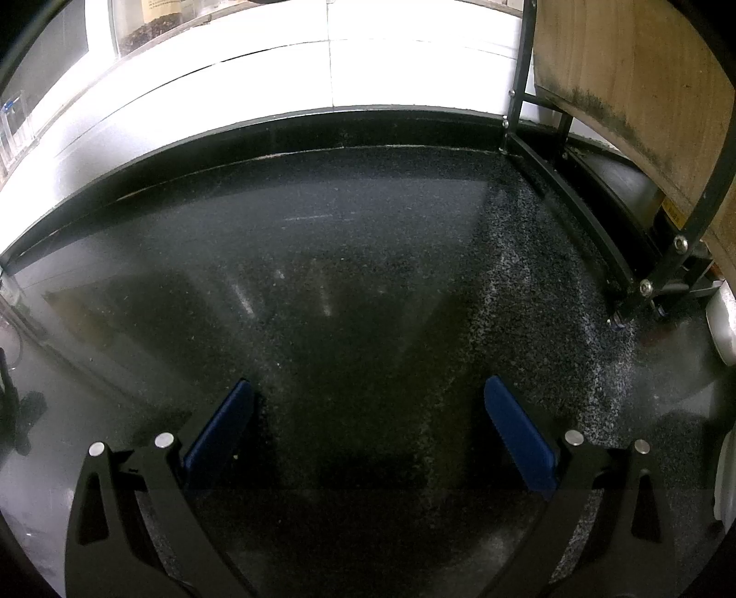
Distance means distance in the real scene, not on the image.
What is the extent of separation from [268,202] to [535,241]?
197mm

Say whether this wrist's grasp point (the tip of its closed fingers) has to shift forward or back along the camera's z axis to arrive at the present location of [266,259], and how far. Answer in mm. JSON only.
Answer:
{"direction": "forward", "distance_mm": 31}

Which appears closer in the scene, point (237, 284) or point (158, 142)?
point (237, 284)

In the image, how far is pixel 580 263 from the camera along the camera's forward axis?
0.161m

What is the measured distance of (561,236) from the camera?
177mm

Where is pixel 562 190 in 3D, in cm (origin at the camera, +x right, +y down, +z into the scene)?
(14.6, -8.4, 16.5)

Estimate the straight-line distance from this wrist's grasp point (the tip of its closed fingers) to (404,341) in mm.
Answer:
24

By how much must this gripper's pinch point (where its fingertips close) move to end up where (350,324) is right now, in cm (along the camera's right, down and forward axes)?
(-1.0, -2.6, 0.5)

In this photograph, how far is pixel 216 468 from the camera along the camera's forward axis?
68 mm

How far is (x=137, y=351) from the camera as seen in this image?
0.402 feet

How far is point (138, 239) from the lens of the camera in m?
0.181

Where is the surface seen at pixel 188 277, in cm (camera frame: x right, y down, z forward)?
(-11.6, -1.6, 15.4)

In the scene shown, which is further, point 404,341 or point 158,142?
point 158,142

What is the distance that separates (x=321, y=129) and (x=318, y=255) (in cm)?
15.6

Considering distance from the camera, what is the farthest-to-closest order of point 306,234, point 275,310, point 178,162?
point 178,162
point 306,234
point 275,310

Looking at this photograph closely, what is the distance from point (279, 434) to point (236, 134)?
26.8 cm

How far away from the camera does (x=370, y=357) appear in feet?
0.410

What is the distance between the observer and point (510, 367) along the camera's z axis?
120mm

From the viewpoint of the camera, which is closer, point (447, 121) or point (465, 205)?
point (465, 205)

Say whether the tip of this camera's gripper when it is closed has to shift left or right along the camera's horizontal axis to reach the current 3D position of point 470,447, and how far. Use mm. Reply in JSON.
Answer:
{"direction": "right", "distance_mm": 40}

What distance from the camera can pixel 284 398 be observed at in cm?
11.3

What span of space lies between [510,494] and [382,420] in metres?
0.065

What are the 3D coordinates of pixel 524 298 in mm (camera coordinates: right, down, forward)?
(87, -2, 143)

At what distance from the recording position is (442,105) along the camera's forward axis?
0.751 feet

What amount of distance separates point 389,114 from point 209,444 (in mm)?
278

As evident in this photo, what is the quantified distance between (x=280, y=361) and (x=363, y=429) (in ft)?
0.159

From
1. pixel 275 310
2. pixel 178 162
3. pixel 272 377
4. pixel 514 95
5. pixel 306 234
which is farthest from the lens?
pixel 178 162
